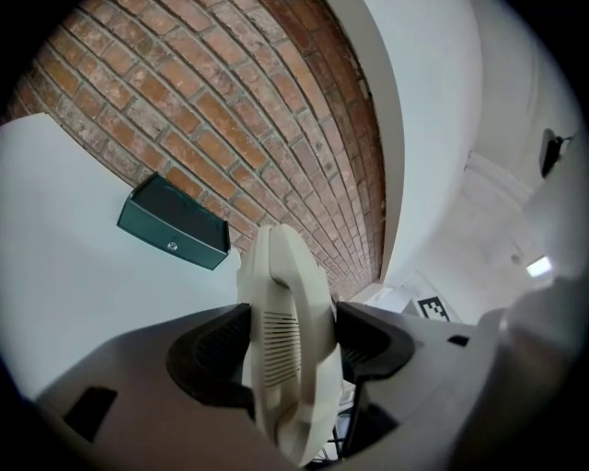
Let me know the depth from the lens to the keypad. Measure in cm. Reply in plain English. This photo doesn't show any keypad.
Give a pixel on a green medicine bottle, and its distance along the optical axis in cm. This image doesn't seem to have a green medicine bottle in it.
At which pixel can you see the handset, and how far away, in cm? 286,340, 8.3 centimeters
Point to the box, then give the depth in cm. 175,224, 22.9 centimeters
